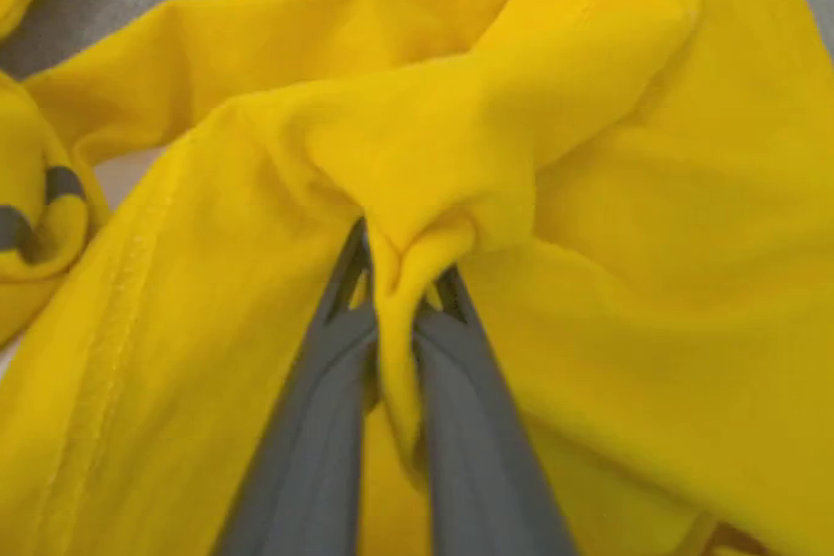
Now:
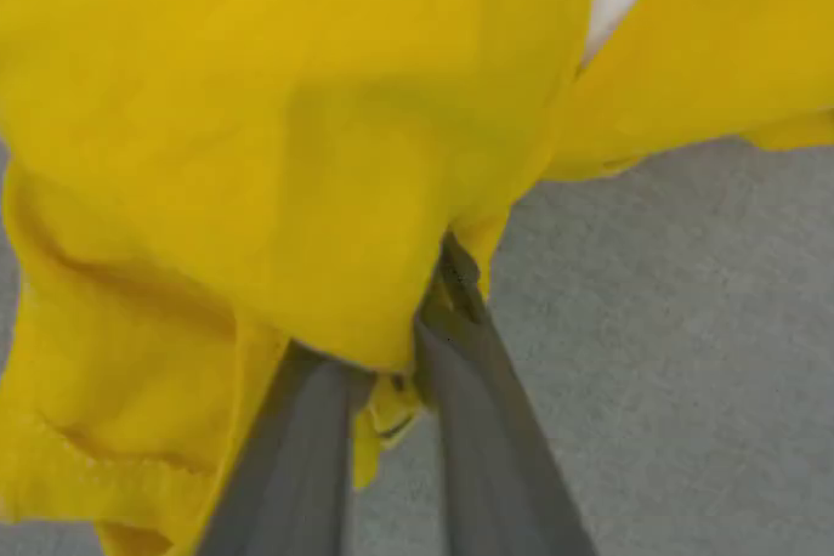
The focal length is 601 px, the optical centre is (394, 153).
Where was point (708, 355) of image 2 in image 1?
out of view
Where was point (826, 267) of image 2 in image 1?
out of view
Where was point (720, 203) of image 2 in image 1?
out of view
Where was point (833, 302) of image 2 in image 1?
out of view
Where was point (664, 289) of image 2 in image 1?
out of view
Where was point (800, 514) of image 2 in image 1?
out of view
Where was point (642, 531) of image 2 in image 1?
out of view
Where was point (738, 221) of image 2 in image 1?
out of view
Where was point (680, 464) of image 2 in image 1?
out of view
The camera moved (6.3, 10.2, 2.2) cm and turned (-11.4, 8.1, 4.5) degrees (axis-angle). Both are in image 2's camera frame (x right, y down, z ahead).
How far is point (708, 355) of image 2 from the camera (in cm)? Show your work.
In image 1: out of view, so can't triangulate
Estimated depth ≈ 14.9 cm
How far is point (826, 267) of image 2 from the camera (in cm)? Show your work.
In image 1: out of view, so can't triangulate
Estimated depth ≈ 15.8 cm
